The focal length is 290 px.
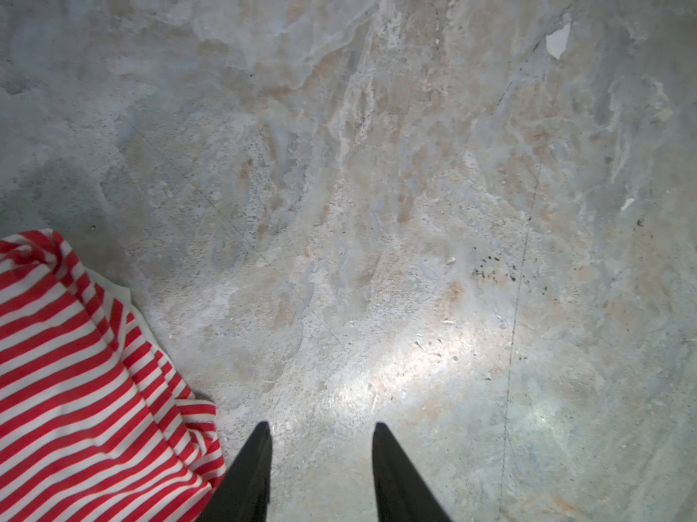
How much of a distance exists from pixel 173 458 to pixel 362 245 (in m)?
0.15

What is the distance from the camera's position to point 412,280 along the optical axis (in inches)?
7.68

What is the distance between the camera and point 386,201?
18.7 cm

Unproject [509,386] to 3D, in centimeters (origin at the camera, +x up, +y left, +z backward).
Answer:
(-8.4, -11.3, -21.8)

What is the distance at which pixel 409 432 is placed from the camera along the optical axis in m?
0.20

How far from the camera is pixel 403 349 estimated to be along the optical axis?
19.8 cm

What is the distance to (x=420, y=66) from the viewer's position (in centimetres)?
18.4

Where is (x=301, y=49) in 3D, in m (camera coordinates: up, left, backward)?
(0.113, 0.028, -0.168)

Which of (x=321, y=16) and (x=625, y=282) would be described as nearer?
(x=321, y=16)

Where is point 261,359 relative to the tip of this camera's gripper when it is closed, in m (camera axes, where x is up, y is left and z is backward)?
(-0.005, 0.046, -0.085)

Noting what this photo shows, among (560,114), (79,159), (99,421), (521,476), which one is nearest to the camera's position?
(99,421)

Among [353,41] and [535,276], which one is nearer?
[353,41]

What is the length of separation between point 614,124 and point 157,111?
28.9 cm

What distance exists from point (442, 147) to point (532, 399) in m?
0.18

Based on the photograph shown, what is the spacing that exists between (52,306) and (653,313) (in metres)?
0.37

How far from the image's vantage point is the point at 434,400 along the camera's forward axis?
0.677 feet

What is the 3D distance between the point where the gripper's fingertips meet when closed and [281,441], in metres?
0.12

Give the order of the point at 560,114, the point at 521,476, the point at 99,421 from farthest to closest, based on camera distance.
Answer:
the point at 521,476 → the point at 560,114 → the point at 99,421

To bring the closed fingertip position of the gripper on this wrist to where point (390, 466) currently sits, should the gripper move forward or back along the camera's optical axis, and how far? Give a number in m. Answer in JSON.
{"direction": "back", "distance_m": 0.019}

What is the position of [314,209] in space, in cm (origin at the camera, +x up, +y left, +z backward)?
(2.9, 2.2, -17.7)

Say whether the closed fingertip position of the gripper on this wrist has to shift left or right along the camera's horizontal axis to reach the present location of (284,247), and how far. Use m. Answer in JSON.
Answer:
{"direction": "left", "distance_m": 0.030}

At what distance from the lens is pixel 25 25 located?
0.14 m

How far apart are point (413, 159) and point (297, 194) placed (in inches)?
2.95

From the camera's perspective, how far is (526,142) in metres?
0.20

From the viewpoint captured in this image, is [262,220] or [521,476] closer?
[262,220]

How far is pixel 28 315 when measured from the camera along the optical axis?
10.7 centimetres

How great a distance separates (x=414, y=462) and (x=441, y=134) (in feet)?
0.68
